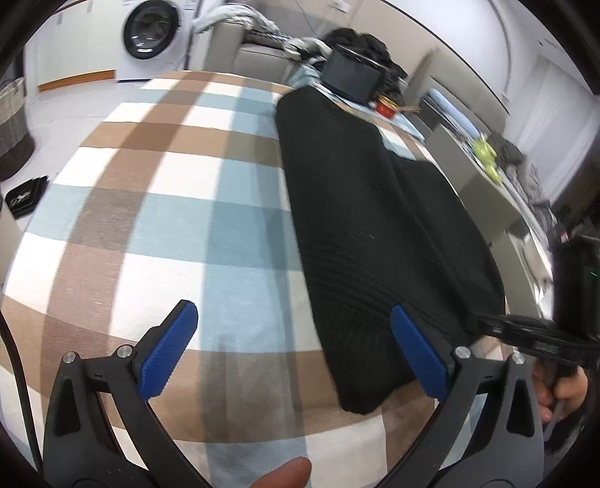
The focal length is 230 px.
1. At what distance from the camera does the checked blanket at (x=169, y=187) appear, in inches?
8.3
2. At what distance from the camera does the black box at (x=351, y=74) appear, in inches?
34.5
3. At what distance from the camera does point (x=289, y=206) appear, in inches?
10.0
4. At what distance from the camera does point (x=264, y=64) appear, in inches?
50.9
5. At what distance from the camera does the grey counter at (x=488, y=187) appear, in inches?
27.8
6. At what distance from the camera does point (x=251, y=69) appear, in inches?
51.7
